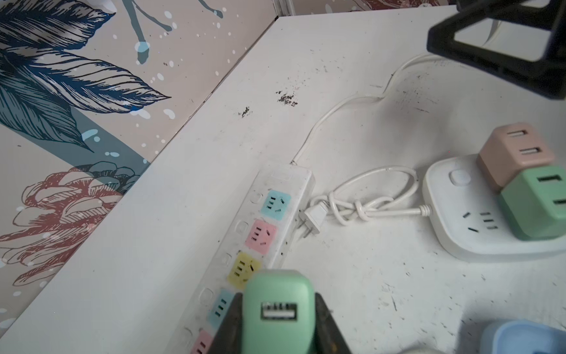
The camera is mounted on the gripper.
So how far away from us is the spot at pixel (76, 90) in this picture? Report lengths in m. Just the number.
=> 0.385
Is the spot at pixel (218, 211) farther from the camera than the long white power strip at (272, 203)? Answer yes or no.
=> Yes.
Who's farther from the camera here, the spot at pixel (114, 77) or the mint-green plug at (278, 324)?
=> spot at pixel (114, 77)
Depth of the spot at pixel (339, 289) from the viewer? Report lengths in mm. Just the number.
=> 240
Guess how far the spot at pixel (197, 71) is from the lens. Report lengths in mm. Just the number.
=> 543
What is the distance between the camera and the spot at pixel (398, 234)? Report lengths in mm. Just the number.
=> 250
